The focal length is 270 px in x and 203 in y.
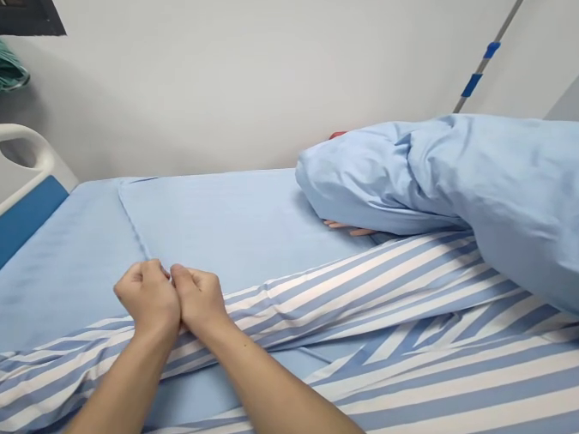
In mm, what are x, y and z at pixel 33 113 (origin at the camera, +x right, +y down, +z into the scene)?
(-998, -532, 937)

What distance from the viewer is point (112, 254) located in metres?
0.508

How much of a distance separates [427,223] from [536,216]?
8.09 inches

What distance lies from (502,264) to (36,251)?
805 mm

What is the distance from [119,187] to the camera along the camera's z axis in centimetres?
73.3

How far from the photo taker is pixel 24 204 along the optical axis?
0.534m

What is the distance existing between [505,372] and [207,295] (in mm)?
322

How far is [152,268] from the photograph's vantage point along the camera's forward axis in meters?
0.287

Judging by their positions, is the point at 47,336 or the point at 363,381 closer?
the point at 363,381

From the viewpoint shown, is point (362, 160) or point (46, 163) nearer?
point (362, 160)

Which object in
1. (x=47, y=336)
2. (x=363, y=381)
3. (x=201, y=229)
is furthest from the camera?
(x=201, y=229)

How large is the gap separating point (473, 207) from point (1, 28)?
54.11 inches

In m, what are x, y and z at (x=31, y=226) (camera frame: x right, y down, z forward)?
(-0.584, 0.027, 0.554)

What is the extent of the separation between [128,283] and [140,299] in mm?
32

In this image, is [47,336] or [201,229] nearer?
[47,336]

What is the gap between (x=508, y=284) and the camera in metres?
0.386

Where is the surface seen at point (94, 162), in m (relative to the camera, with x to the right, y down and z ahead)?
(-0.915, -0.336, 1.158)

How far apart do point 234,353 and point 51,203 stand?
707mm

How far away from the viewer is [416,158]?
1.446 feet

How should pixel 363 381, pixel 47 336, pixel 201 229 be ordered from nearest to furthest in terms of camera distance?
pixel 363 381
pixel 47 336
pixel 201 229

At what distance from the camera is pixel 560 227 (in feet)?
0.953

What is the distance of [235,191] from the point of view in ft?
2.486

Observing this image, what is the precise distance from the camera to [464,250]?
44.8cm
